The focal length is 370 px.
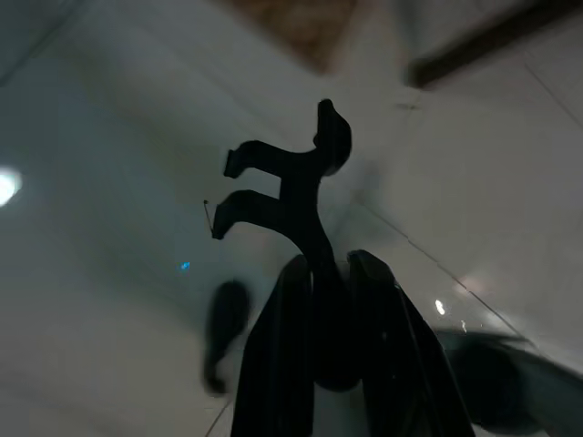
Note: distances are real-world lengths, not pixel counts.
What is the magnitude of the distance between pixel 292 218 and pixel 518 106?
1.029 meters

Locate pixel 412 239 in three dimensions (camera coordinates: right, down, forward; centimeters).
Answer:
(24.8, 4.7, 78.3)

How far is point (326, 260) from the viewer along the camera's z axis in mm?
94

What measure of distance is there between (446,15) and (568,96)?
1.388 ft

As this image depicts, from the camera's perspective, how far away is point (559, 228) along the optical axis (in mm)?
972

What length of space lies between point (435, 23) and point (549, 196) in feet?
1.733

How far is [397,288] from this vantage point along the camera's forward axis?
0.083 meters

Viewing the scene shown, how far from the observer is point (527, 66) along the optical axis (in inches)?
36.47

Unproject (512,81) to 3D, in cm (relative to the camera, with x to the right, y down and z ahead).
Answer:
(53.5, -33.6, 90.7)

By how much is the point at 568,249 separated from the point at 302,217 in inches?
45.35

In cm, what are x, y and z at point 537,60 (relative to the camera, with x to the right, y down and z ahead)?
(62.0, -40.2, 94.0)

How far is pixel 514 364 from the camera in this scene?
37.6cm

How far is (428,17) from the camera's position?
86.4cm

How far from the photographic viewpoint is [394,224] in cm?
76.6

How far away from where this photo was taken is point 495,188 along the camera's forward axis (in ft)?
2.925

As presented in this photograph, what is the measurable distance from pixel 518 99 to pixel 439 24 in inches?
10.82

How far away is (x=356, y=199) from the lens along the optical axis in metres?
0.732
